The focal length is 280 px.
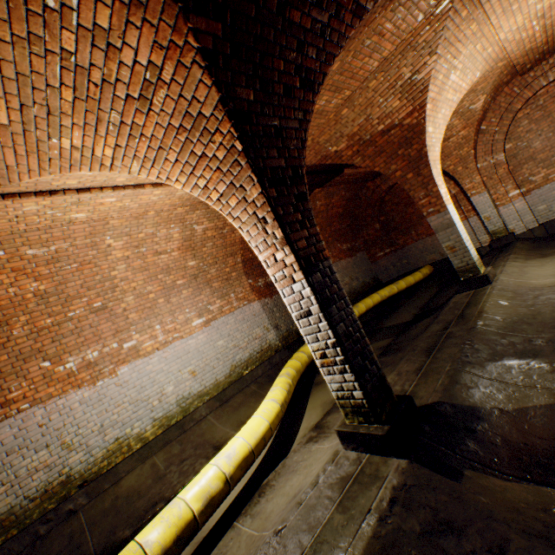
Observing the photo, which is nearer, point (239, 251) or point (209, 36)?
point (209, 36)

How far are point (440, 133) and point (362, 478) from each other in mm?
6942

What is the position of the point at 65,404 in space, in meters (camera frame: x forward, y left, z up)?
(5.10, 3.90, -2.34)

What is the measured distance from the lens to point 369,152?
6.17 metres

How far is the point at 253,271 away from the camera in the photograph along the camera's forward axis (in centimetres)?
856

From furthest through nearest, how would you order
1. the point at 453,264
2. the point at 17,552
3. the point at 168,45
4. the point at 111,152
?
the point at 453,264 → the point at 17,552 → the point at 111,152 → the point at 168,45

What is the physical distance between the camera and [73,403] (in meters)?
5.17

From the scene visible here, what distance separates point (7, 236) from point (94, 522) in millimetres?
4662

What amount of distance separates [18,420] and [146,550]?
379 centimetres

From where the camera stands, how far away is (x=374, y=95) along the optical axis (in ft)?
16.6

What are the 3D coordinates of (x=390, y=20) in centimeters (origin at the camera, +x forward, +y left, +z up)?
(368, -150, 341)

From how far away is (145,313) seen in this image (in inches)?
249

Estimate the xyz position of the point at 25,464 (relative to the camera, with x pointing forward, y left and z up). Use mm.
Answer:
(4582, 4160, -3086)

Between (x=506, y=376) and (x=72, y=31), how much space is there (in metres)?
5.17

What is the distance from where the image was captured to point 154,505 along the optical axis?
436 cm

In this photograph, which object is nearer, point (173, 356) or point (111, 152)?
point (111, 152)

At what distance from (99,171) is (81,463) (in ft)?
16.8

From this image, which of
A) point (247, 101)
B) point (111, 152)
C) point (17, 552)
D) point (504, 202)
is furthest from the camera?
point (504, 202)

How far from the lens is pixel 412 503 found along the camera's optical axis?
2088mm

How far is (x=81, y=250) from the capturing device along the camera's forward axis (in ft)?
16.7

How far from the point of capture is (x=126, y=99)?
241 centimetres

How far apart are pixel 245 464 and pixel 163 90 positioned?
13.7ft

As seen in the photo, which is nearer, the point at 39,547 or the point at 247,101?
the point at 247,101
